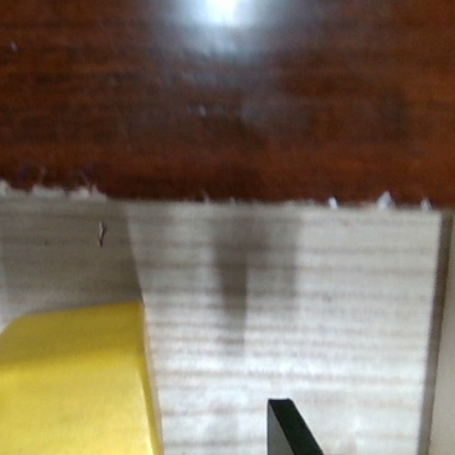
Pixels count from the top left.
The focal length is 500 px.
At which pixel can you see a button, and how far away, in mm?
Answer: Can't see any button
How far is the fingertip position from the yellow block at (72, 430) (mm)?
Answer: 36
